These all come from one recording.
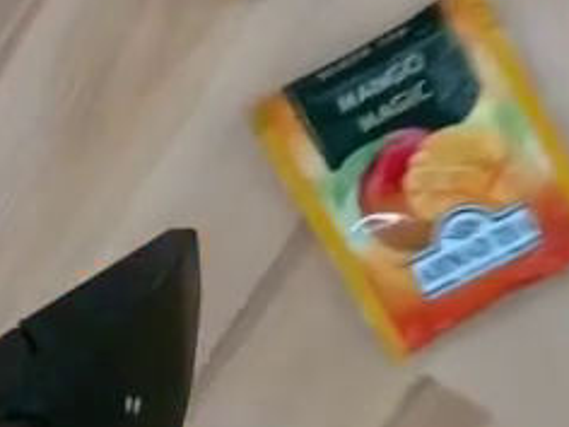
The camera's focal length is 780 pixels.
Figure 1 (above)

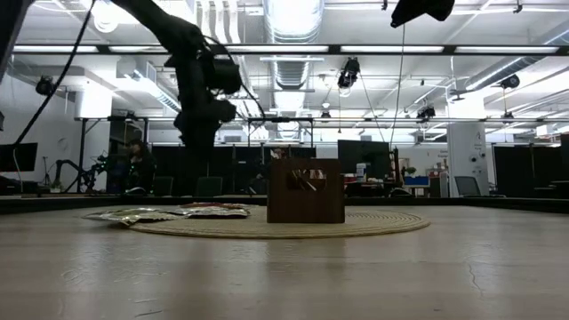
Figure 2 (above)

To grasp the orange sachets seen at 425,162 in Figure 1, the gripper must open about 6 cm.
